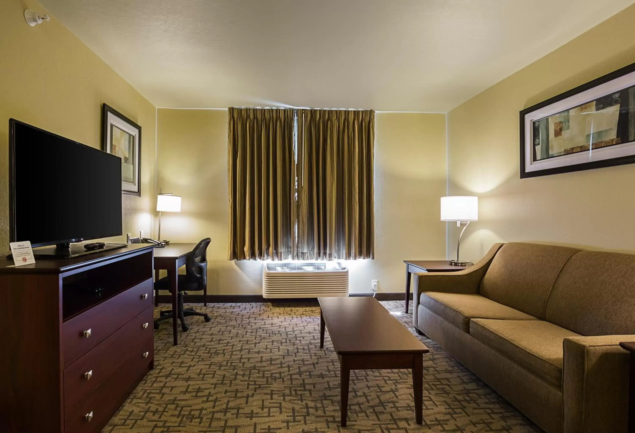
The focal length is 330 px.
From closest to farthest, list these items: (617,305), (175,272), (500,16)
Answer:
(617,305)
(500,16)
(175,272)

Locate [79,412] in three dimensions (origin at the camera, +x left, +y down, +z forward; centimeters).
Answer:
(111, 91, 154)

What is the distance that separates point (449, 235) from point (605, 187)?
2.18 m

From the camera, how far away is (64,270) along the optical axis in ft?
4.61

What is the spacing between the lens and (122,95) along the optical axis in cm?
331

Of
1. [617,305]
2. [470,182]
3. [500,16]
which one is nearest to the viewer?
[617,305]

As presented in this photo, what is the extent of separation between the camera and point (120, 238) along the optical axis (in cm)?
326

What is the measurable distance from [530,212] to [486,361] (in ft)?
5.01

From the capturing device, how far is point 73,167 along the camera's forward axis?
1881 millimetres

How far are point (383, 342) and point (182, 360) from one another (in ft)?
5.38

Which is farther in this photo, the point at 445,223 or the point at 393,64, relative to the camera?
the point at 445,223

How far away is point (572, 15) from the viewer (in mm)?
2236

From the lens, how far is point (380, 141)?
4.41 m

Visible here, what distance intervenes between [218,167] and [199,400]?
288 centimetres

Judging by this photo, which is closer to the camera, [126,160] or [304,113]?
[126,160]

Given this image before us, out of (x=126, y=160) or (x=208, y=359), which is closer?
(x=208, y=359)

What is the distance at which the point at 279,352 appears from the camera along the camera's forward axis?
277cm

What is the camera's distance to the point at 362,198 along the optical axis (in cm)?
428

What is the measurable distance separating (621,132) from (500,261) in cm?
128

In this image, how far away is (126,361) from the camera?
2027 millimetres

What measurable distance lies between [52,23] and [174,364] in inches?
102

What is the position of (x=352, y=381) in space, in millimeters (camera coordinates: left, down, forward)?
(-242, 1149, 2299)

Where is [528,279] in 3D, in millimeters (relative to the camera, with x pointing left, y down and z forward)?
(-1640, 490, 2572)
